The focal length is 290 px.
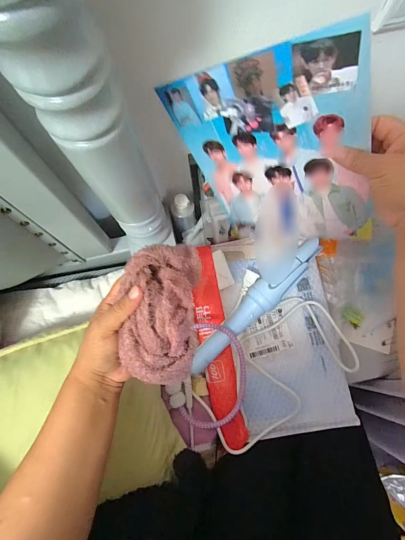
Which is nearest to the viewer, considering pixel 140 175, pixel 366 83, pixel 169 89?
pixel 366 83

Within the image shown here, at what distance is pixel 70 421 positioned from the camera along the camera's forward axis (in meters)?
0.290

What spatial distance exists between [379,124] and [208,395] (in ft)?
1.505

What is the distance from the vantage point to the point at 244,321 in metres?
0.483

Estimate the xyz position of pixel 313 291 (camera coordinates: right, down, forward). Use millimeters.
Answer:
(196, 38, 510)

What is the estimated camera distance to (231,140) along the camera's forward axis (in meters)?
0.342

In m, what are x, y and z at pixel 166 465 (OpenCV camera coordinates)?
(-0.053, 0.290, 0.429)

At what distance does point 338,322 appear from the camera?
0.539 metres

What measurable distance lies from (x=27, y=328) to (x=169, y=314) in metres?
0.366

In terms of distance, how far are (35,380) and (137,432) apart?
15.9 centimetres

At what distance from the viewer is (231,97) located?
0.297 meters

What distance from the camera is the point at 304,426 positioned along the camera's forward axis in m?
0.477

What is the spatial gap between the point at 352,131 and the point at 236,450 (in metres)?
0.485

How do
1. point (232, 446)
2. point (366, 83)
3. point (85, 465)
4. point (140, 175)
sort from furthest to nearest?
point (232, 446), point (140, 175), point (85, 465), point (366, 83)

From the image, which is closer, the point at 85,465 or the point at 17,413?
the point at 85,465

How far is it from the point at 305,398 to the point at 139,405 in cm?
27.0

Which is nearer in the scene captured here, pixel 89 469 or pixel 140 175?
pixel 89 469

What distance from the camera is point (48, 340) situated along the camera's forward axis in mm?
444

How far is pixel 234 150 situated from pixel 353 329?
0.402 m

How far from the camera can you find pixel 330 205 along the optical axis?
1.261ft

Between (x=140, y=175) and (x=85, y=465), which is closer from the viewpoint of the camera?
(x=85, y=465)

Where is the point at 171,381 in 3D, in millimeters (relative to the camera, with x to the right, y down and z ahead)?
(-35, 126, 327)

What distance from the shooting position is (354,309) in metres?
0.521
